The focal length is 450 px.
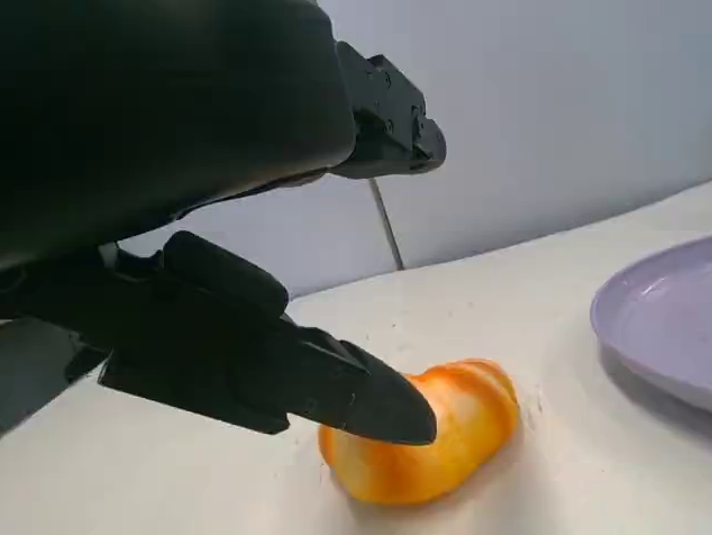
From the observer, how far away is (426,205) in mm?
504

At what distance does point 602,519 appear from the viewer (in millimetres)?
163

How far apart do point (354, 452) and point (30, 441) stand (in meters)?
0.398

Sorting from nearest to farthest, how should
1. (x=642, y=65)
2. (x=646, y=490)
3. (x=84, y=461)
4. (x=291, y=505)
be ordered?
(x=646, y=490) → (x=291, y=505) → (x=84, y=461) → (x=642, y=65)

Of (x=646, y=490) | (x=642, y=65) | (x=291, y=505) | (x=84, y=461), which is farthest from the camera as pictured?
(x=642, y=65)

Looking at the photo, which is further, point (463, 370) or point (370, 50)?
point (370, 50)

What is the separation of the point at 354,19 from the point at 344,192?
179 mm

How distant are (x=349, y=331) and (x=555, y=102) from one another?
1.024ft

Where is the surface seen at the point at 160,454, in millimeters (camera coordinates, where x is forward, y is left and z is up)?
(321, 143, -137)

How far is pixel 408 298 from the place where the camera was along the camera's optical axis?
1.488 feet

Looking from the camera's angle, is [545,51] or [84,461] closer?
[84,461]

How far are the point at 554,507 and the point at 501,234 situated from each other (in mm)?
368

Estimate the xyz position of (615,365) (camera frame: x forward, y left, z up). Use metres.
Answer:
(0.245, -0.146, -0.056)

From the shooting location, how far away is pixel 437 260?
1.738 feet

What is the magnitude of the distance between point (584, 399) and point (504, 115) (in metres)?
0.325

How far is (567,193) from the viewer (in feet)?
1.578

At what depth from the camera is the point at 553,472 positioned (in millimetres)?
192

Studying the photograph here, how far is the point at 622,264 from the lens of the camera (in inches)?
14.32

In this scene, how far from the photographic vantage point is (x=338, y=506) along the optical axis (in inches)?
8.49

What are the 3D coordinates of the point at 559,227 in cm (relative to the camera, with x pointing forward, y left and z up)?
(49.6, -23.0, 4.5)

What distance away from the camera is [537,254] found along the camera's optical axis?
454 millimetres

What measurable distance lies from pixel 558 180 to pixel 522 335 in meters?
0.241

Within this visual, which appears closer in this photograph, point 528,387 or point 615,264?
point 528,387
